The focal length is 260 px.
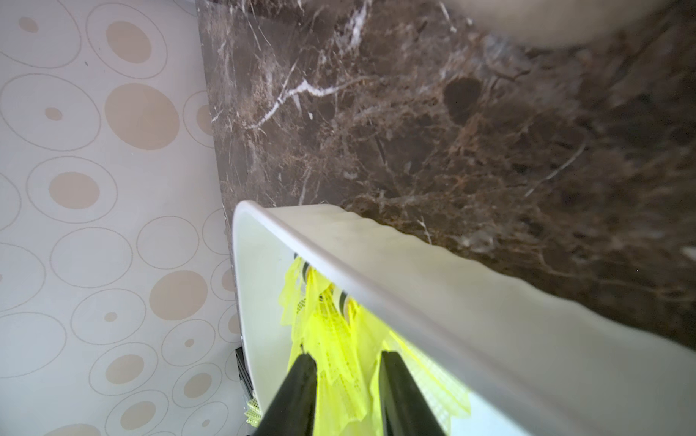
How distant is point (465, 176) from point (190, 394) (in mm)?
764

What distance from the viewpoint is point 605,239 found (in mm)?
77

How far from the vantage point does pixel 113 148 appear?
17.56 inches

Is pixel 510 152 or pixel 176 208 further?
pixel 176 208

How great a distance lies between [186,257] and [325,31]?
1.759 ft

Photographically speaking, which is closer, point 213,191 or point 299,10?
point 299,10

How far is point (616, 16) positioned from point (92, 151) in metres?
0.623

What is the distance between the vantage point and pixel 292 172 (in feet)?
0.780

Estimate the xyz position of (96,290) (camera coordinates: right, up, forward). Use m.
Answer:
(-0.460, -0.124, 0.464)

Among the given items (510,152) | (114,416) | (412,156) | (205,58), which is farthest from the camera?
(114,416)

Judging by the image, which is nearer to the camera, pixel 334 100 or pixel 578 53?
pixel 578 53

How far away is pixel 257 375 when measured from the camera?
0.195 meters

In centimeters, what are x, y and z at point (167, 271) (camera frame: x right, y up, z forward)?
(-37.5, -10.4, 52.7)

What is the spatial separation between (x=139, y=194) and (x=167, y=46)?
0.258 meters

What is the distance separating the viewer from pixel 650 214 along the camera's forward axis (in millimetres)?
69

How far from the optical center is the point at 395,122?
5.27 inches

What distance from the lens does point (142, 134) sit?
18.36 inches

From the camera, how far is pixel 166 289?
532 mm

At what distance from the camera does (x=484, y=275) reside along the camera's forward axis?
10.3 cm

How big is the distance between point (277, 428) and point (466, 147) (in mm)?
110

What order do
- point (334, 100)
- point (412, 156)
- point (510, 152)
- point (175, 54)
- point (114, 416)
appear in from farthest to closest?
1. point (114, 416)
2. point (175, 54)
3. point (334, 100)
4. point (412, 156)
5. point (510, 152)

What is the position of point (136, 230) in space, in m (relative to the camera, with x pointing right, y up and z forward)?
(-0.402, -0.023, 0.485)

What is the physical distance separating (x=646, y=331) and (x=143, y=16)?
67.2 centimetres
